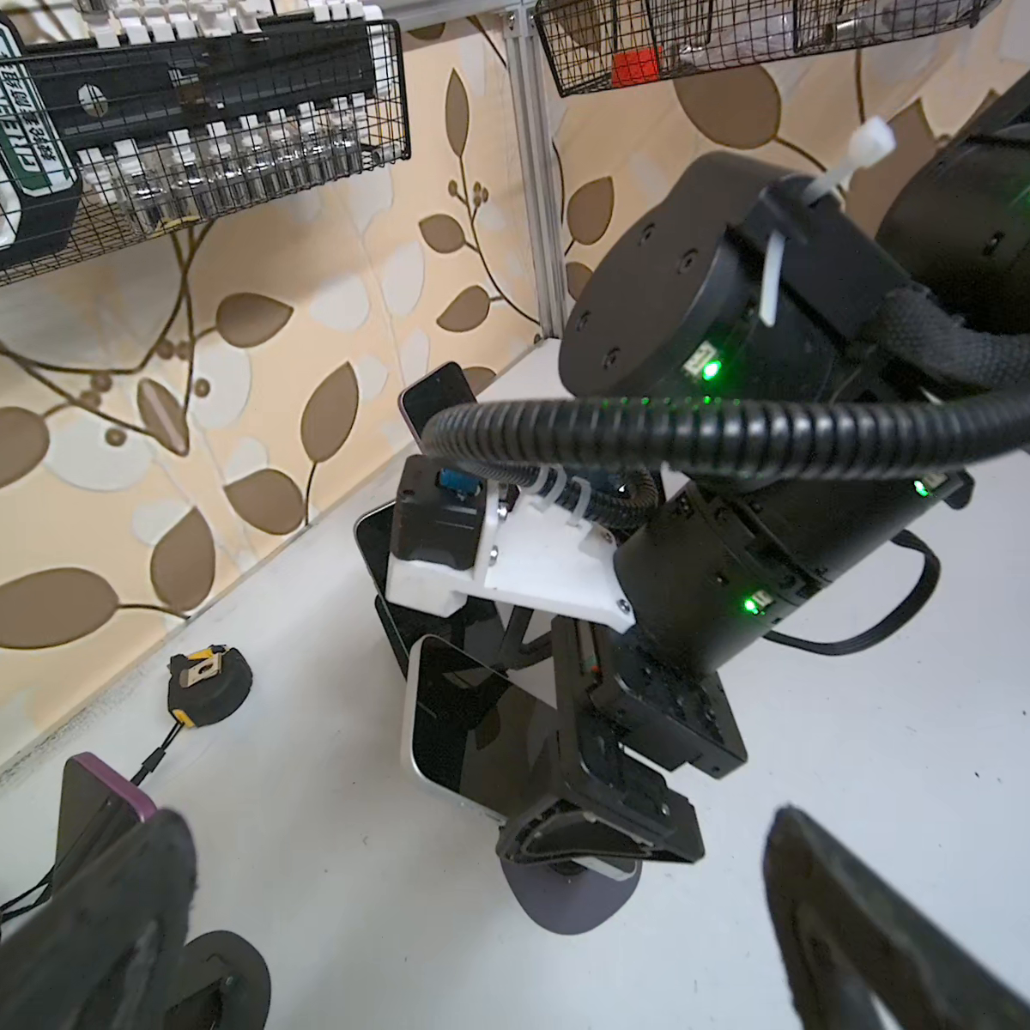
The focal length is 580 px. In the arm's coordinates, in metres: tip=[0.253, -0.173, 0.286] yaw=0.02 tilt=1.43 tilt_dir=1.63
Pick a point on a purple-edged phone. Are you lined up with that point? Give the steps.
Purple-edged phone: pixel (107, 806)
Spot straight below the gripper: below the picture
Error right in the picture ≈ -0.196 m
Error up in the picture ≈ 0.094 m
Picture right, in the arm's axes = (cos(yaw), sin(yaw)) = (cos(0.02), sin(0.02)) = (1.000, 0.020)
Picture up, in the arm's axes = (-sin(yaw), cos(yaw)) = (-0.020, 1.000)
Move = error right × picture right + error up × picture up = -0.196 × (1.000, 0.020) + 0.094 × (-0.020, 1.000) = (-0.198, 0.090) m
New position = tip + move = (0.253, -0.173) + (-0.198, 0.090) = (0.055, -0.083) m
Length of the move = √((-0.198)² + 0.090²) = 0.217 m
Lined up (within 0.02 m)? 0.217 ≥ 0.02, so no
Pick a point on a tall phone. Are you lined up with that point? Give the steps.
Tall phone: pixel (479, 727)
Spot straight below the gripper: below the picture
Error right in the picture ≈ -0.028 m
Error up in the picture ≈ 0.118 m
Picture right, in the arm's axes = (cos(yaw), sin(yaw)) = (cos(0.02), sin(0.02)) = (1.000, 0.020)
Picture up, in the arm's axes = (-sin(yaw), cos(yaw)) = (-0.020, 1.000)
Move = error right × picture right + error up × picture up = -0.028 × (1.000, 0.020) + 0.118 × (-0.020, 1.000) = (-0.030, 0.117) m
New position = tip + move = (0.253, -0.173) + (-0.030, 0.117) = (0.223, -0.056) m
Length of the move = √((-0.030)² + 0.117²) = 0.121 m
Lined up (within 0.02 m)? 0.121 ≥ 0.02, so no
